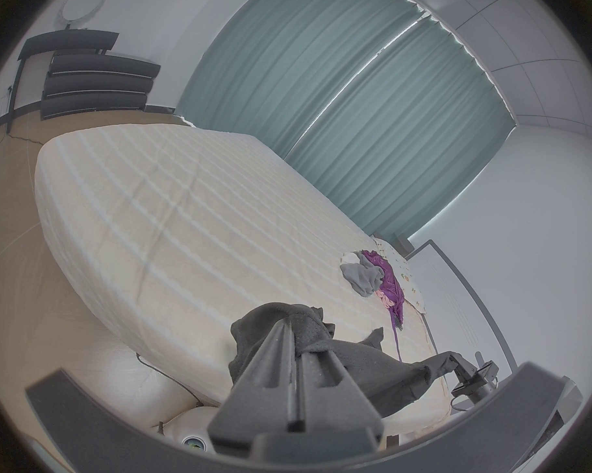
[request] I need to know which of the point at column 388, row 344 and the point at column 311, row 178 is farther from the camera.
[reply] point at column 311, row 178
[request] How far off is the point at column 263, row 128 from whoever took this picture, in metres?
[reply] 1.56
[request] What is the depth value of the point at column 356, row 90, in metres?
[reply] 1.23
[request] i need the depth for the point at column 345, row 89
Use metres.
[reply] 1.24
